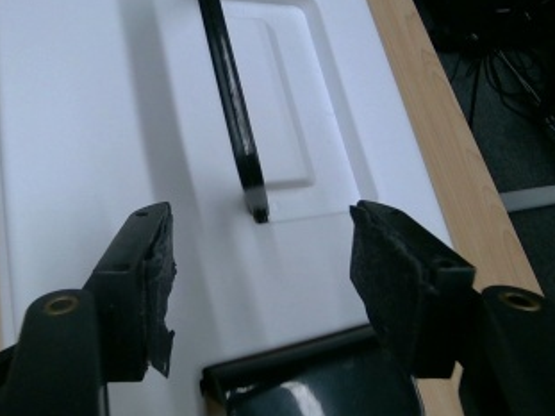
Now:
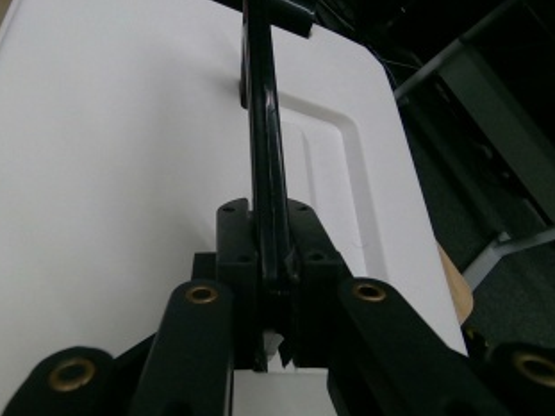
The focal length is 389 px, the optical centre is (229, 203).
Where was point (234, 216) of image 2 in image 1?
moved
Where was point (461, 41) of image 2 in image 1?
out of view
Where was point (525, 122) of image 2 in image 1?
out of view
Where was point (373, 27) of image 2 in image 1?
out of view
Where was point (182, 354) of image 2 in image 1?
on the gripper
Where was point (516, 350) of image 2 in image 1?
on the gripper
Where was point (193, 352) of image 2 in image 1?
on the gripper
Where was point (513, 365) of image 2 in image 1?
on the gripper
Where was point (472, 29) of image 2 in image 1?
out of view
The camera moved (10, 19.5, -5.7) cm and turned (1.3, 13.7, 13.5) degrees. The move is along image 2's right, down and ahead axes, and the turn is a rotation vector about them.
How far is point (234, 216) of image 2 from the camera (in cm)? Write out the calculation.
Match in image 1: it moved, so can't triangulate
Estimated depth ≈ 10.1 cm
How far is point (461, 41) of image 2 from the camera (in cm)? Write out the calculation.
Match in image 1: out of view, so can't triangulate
Estimated depth ≈ 136.2 cm
